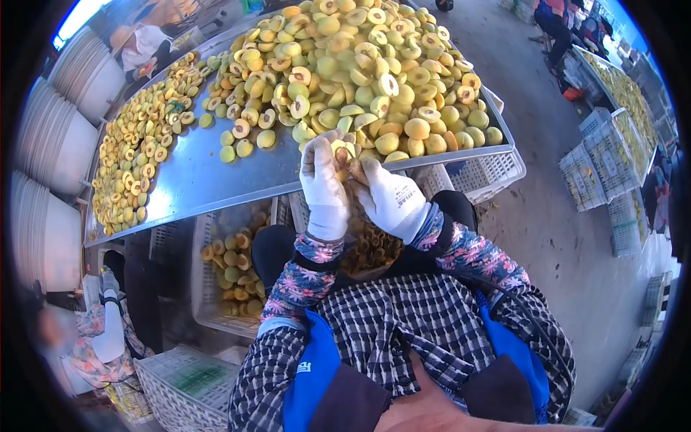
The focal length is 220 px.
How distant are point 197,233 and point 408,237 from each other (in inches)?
29.57

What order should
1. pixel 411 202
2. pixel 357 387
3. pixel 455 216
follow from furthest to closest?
pixel 455 216
pixel 411 202
pixel 357 387

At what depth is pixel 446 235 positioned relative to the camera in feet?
1.019

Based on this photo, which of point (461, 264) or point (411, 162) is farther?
point (411, 162)

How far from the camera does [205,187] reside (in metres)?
0.587

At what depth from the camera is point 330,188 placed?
0.281m

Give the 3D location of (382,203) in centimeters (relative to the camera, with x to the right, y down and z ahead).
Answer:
(4.6, -0.5, 30.1)

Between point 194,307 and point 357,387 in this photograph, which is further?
point 194,307

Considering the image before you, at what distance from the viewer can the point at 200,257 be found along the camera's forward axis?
0.682m

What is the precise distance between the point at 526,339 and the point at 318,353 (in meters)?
0.245

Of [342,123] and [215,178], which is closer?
[342,123]

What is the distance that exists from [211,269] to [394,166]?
30.07 inches

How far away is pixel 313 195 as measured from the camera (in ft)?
0.950

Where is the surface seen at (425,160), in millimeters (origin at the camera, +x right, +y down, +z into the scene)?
(172, -105, 472)

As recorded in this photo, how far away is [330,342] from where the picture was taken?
0.224 m

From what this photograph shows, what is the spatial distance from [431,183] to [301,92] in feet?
1.818

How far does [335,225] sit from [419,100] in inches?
16.12

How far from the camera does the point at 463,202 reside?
48.3 cm

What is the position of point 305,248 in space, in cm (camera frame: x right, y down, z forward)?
(-6.2, 5.8, 30.8)

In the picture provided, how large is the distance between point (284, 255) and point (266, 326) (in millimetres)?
202

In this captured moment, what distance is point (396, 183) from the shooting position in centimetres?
30.4

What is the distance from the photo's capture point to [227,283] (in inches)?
27.31

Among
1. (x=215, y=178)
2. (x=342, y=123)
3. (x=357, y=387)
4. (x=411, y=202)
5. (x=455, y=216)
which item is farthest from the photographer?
(x=215, y=178)
